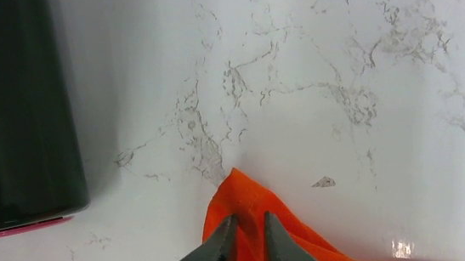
### How deep is the orange cloth located at [242, 189] relative to the fingertips, in the gripper's pointing direction (inches)? Leave out the unit.
1.1

